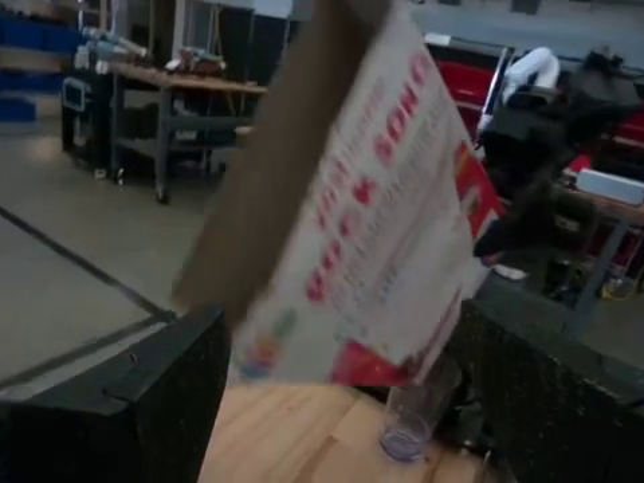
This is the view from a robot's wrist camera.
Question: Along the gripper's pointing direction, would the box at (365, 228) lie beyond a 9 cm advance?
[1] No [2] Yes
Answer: [2] Yes

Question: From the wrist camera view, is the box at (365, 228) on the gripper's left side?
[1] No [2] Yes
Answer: [1] No

